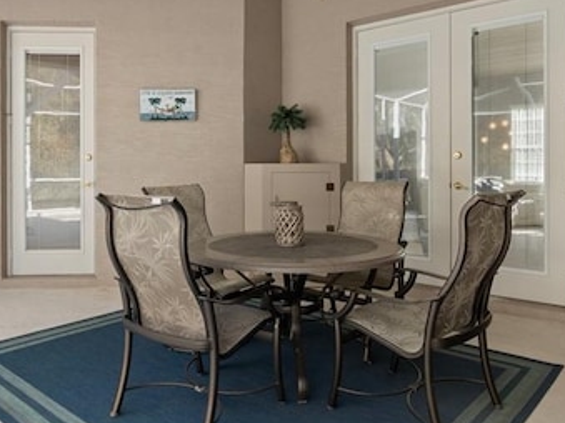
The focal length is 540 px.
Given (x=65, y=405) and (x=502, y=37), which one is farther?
(x=502, y=37)

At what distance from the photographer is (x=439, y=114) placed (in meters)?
4.50

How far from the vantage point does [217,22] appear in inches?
193

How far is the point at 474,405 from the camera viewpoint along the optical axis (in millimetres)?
2589

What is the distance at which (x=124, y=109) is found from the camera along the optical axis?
16.1 feet

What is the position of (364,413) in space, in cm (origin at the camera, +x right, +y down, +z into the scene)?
(37, 91, 250)

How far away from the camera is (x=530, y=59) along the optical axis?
13.3ft

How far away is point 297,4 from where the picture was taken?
5.16 m

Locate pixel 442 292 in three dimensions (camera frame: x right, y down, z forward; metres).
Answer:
(0.63, 0.32, 2.16)

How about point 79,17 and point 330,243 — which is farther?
point 79,17

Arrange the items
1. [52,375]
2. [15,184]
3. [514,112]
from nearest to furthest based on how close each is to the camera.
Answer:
[52,375] → [514,112] → [15,184]

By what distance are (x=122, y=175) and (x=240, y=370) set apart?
102 inches

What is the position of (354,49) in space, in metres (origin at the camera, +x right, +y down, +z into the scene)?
(0.67, -1.53, 4.97)

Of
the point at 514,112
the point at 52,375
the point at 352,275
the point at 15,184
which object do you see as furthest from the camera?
the point at 15,184

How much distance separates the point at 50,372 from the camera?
2967 millimetres

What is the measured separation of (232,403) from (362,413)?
609 mm

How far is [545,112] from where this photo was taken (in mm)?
3998

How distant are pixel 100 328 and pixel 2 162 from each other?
2161mm

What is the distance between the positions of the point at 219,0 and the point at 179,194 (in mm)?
2208

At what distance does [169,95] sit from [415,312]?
10.7 ft

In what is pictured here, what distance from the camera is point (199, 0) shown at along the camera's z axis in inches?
192

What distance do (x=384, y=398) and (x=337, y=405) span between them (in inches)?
9.7
